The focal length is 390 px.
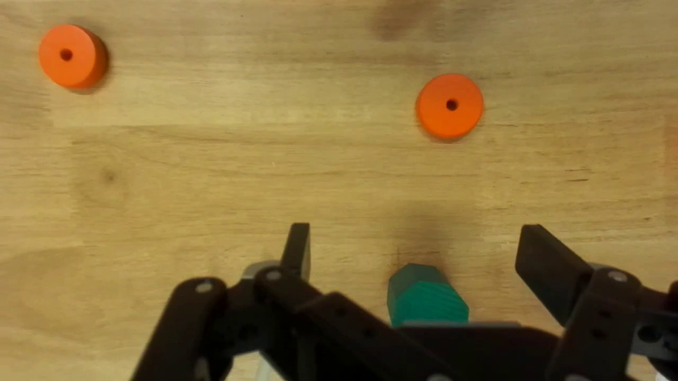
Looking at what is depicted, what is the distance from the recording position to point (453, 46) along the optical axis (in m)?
0.230

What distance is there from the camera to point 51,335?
25.5 cm

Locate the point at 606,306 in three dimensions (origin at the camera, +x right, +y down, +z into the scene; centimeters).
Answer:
(6.4, 2.8, 9.4)

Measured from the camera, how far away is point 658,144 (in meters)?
0.230

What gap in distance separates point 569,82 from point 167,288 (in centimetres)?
27.7

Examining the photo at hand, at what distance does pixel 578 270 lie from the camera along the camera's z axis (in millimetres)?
124

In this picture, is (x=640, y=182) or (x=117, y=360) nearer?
(x=640, y=182)

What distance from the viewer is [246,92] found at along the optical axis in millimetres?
237

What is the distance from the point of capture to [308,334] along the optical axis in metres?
0.092

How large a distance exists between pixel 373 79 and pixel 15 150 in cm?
22.9

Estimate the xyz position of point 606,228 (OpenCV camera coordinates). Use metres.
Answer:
(0.161, 0.022, 0.235)

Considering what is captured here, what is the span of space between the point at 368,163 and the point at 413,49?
72 mm

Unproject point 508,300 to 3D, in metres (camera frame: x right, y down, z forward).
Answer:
(0.104, 0.067, 0.241)

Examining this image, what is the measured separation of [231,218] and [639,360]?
0.877 feet

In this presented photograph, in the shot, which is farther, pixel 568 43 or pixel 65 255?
pixel 65 255

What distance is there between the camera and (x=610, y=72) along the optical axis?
0.746ft

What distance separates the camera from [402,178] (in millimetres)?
237

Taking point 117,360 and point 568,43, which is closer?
point 568,43

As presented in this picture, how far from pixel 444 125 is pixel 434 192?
4.2cm

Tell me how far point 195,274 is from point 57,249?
9.1 cm

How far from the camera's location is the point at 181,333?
3.54 inches
